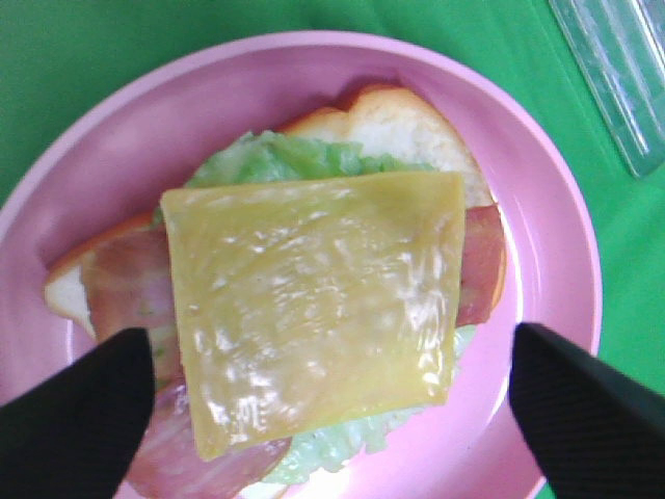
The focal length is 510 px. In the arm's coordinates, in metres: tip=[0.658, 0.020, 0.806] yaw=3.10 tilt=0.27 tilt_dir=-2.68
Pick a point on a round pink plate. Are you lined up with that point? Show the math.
Round pink plate: at (143, 139)
Where the gripper would land: (298, 302)
Offset right in the picture ≈ -0.042 m
Offset up in the picture ≈ 0.047 m
Picture right, in the arm's axes = (cos(yaw), sin(yaw)) = (cos(3.10), sin(3.10)) = (-0.999, 0.042)
Picture up, in the arm's axes = (-sin(yaw), cos(yaw)) = (-0.042, -0.999)
Move = offset right × picture right + offset up × picture up = -0.042 × (-0.999, 0.042) + 0.047 × (-0.042, -0.999) = (0.040, -0.049) m
New position = tip + move = (0.658, 0.020) + (0.040, -0.049) = (0.698, -0.029) m
Distance to move = √(0.040² + (-0.049)²) = 0.063 m
Lined up (within 0.02 m)? 0.063 ≥ 0.02, so no
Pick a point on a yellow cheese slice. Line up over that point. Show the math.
Yellow cheese slice: at (317, 286)
Where the gripper would land: (298, 302)
Offset right in the picture ≈ 0.006 m
Offset up in the picture ≈ 0.004 m
Picture right, in the arm's axes = (cos(yaw), sin(yaw)) = (cos(3.10), sin(3.10)) = (-0.999, 0.042)
Picture up, in the arm's axes = (-sin(yaw), cos(yaw)) = (-0.042, -0.999)
Move = offset right × picture right + offset up × picture up = 0.006 × (-0.999, 0.042) + 0.004 × (-0.042, -0.999) = (-0.006, -0.004) m
New position = tip + move = (0.658, 0.020) + (-0.006, -0.004) = (0.652, 0.016) m
Distance to move = √((-0.006)² + (-0.004)²) = 0.007 m
Lined up already (within 0.02 m)? 0.007 < 0.02, so yes
